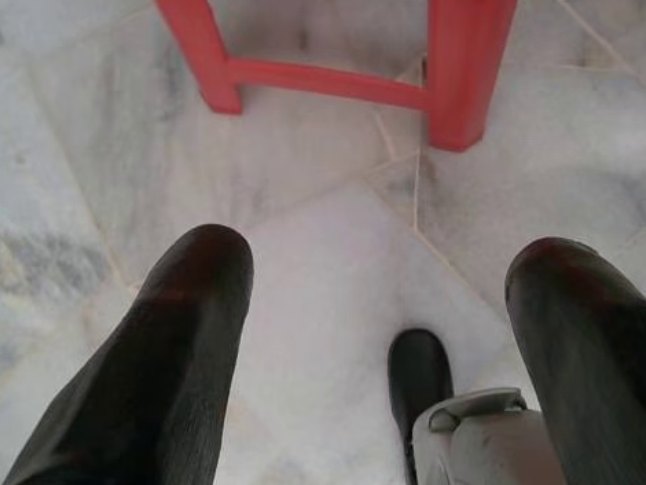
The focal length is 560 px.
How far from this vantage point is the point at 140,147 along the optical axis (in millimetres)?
721

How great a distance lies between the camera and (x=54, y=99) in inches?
29.27

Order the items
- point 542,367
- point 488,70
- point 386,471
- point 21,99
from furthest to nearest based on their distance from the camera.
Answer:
point 21,99, point 386,471, point 488,70, point 542,367

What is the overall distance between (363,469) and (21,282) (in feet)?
1.603

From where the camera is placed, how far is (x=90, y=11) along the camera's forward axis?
748 millimetres

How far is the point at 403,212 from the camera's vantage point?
2.212 feet

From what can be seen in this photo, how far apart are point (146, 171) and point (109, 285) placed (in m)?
0.151

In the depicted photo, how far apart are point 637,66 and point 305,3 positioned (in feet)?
1.361

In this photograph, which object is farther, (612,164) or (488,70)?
(612,164)

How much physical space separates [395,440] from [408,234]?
9.59 inches

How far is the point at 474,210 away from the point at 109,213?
0.455m

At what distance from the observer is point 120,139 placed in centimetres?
72.6

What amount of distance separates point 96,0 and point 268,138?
0.303 metres

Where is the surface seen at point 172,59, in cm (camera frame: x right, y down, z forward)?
(-19.3, -23.5, 72.5)

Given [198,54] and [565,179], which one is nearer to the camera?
[198,54]

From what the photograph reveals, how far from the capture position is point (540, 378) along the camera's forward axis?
0.095m

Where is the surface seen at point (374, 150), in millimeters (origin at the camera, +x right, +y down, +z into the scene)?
(63, -113, 684)

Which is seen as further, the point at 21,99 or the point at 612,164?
the point at 21,99

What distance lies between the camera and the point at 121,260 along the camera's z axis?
28.02 inches

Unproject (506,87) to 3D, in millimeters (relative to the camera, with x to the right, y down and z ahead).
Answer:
(224, -190, 674)

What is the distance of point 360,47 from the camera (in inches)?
27.37

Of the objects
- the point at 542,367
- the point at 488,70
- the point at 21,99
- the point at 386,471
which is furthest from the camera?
the point at 21,99

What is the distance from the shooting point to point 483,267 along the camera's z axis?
2.162 ft
